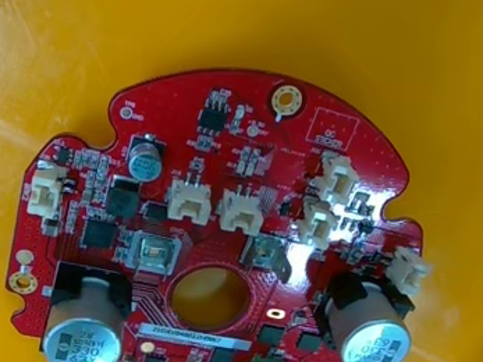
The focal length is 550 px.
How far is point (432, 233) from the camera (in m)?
0.140
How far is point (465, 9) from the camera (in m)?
0.122
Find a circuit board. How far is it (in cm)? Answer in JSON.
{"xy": [215, 241], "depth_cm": 12.1}
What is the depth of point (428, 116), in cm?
12.9
